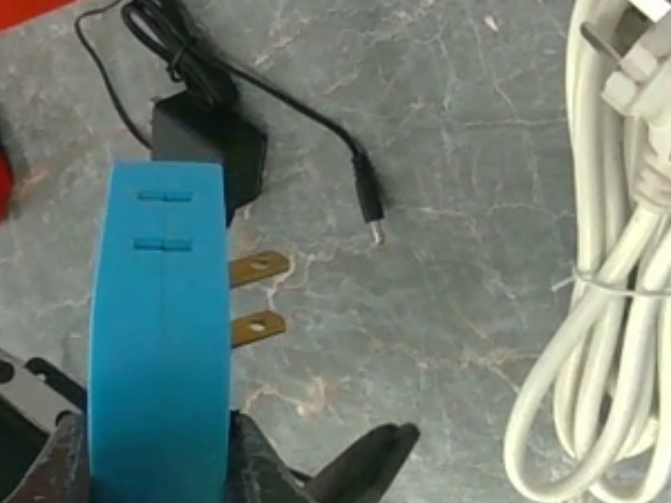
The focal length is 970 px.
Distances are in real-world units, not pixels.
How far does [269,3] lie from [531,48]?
117 mm

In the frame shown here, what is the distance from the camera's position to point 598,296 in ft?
0.985

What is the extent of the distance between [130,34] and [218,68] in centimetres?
6.7

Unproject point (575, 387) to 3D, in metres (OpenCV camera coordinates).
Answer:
(0.075, 0.044, 0.322)

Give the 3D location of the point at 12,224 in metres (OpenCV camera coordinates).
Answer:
(-0.227, -0.020, 0.655)

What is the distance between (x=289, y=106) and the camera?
40.2 centimetres

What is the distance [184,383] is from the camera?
0.109 m

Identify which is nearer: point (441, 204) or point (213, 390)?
point (213, 390)

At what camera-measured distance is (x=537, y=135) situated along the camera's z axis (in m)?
0.327

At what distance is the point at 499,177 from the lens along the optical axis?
344 millimetres

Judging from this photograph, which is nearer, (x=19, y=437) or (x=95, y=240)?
(x=19, y=437)

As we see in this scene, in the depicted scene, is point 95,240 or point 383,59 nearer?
point 383,59

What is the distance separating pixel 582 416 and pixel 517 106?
10.1cm

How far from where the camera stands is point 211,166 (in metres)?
0.137

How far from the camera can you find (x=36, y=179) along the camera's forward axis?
60.0cm

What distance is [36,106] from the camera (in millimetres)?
559

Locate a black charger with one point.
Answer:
(209, 139)

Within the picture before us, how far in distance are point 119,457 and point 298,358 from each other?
1.195 ft
